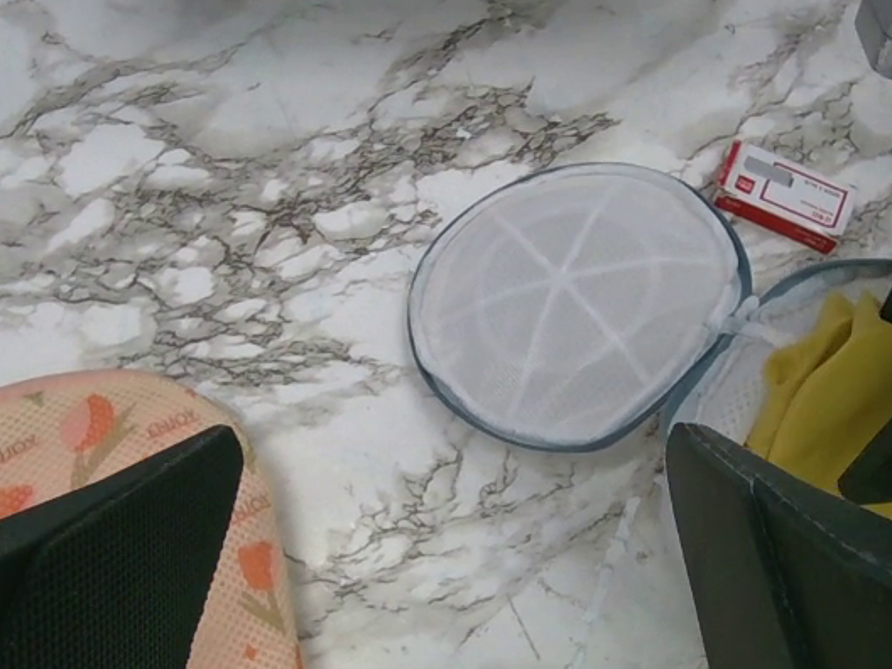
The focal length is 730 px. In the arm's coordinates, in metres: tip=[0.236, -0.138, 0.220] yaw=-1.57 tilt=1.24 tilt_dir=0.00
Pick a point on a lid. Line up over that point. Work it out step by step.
Lid: pixel (583, 279)
Where the gripper would land: (460, 548)
Offset right in the image ~ 0.056 m
Offset up in the image ~ 0.117 m
Image right, in the arm's axes = (cos(yaw), sin(yaw)) = (cos(-1.57), sin(-1.57)) = (0.001, -1.000)
Image up, in the arm's axes = (-sin(yaw), cos(yaw)) = (1.000, 0.001)
Move = offset right * image right + offset up * image up = 0.056 * (0.001, -1.000) + 0.117 * (1.000, 0.001) = (0.117, -0.056) m
Target = tip + move = (0.236, -0.138) + (0.117, -0.056) = (0.353, -0.194) m
Distance to move = sqrt(0.117**2 + (-0.056)**2) = 0.130 m
Lined up before the move (within 0.02 m)? 0.130 >= 0.02, so no
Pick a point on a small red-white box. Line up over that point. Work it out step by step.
Small red-white box: pixel (777, 195)
Where the gripper would land: (460, 548)
Offset right in the image ~ 0.170 m
Offset up in the image ~ 0.185 m
Image right, in the arm's axes = (cos(yaw), sin(yaw)) = (cos(-1.57), sin(-1.57)) = (0.001, -1.000)
Image up, in the arm's axes = (-sin(yaw), cos(yaw)) = (1.000, 0.001)
Move = offset right * image right + offset up * image up = 0.170 * (0.001, -1.000) + 0.185 * (1.000, 0.001) = (0.185, -0.170) m
Target = tip + move = (0.236, -0.138) + (0.185, -0.170) = (0.421, -0.308) m
Distance to move = sqrt(0.185**2 + (-0.170)**2) = 0.251 m
Lined up before the move (within 0.02 m)? 0.251 >= 0.02, so no
